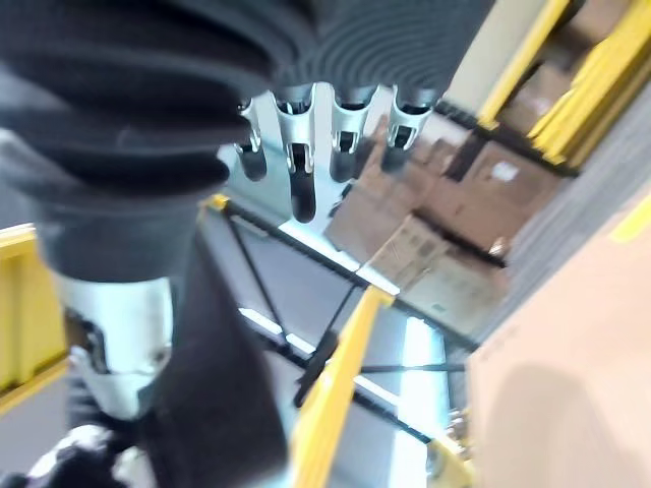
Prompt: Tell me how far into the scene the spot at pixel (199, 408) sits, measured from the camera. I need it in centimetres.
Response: Looks like 21 centimetres.

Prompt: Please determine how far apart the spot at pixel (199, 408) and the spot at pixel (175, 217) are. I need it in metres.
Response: Best guess: 0.16 metres.

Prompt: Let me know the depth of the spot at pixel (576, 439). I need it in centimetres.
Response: I'd say 29 centimetres.

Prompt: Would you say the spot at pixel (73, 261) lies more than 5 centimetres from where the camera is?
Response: Yes.

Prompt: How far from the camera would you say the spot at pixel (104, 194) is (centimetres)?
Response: It's 7 centimetres away.

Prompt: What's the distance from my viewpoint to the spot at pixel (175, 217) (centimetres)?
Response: I'd estimate 9 centimetres.

